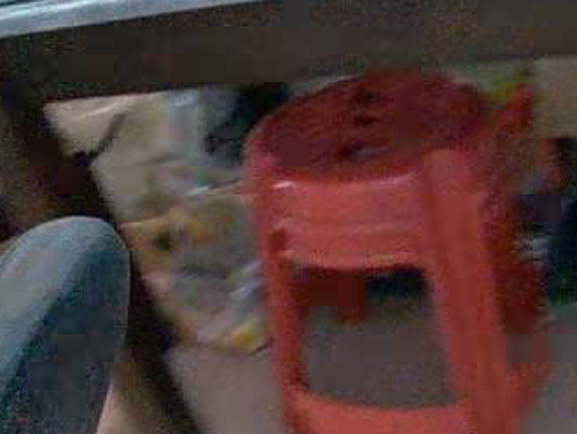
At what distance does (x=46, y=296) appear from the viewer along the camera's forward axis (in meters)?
0.08

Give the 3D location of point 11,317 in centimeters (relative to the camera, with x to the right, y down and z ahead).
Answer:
(-2.8, 1.0, 7.3)

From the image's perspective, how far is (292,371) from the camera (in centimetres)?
95.1

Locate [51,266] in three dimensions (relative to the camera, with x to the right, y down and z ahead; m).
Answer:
(-0.027, 0.006, 0.083)

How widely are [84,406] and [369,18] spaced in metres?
0.48

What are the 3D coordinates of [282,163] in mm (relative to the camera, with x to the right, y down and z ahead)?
(-7, -61, 819)

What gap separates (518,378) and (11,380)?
909 mm

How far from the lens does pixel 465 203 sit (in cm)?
75.5

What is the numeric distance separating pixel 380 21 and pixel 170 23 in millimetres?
177

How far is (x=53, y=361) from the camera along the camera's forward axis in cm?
7.5

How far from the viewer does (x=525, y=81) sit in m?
1.01

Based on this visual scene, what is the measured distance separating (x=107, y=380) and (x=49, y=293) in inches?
0.88

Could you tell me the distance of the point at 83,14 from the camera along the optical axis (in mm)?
581

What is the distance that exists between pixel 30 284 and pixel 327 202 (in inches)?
27.45

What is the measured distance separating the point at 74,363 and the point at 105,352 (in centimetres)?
1.1

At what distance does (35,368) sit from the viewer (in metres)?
0.07

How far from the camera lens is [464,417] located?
87.1 cm

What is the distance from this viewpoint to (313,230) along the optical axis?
2.606 ft
